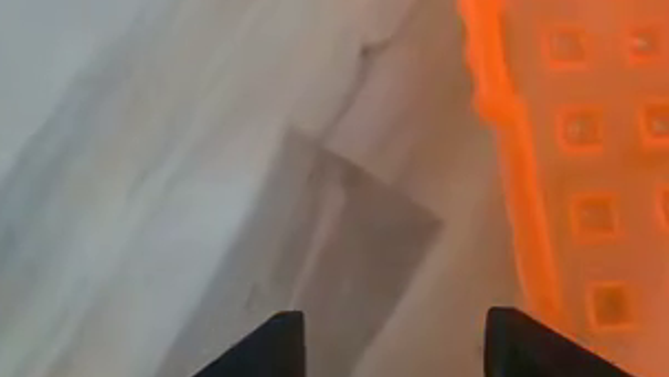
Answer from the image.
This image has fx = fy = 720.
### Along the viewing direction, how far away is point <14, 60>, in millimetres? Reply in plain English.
From the viewpoint of this photo, point <14, 60> is 166 millimetres away.

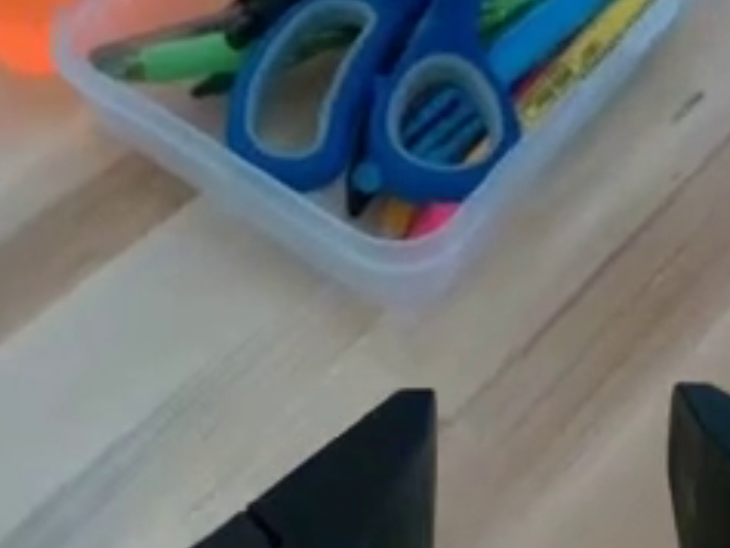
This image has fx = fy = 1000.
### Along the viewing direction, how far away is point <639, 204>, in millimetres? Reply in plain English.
From the viewpoint of this photo, point <639, 204> is 276 millimetres away.

